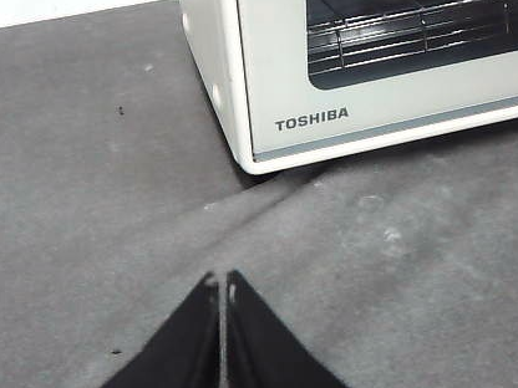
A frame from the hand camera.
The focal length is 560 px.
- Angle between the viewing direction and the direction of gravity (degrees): 53
